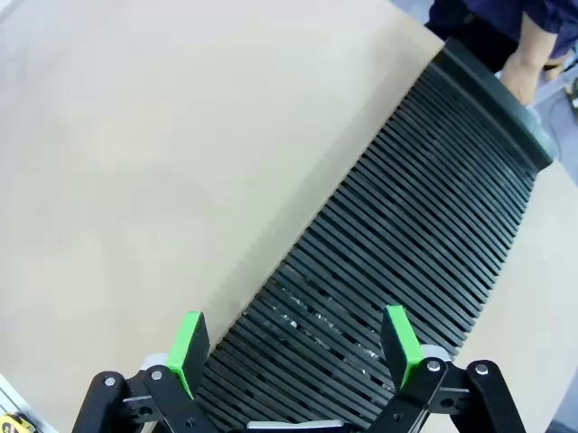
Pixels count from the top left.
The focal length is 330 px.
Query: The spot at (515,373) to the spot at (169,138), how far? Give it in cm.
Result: Around 41.5 cm.
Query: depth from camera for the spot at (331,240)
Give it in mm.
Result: It's about 249 mm away.
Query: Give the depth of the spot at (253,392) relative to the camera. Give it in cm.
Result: About 21.9 cm.
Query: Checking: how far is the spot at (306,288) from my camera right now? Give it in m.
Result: It's roughly 0.240 m from the lens.
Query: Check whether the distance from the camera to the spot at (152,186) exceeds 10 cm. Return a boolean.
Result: True
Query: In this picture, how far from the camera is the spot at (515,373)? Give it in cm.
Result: Somewhere near 26.2 cm.
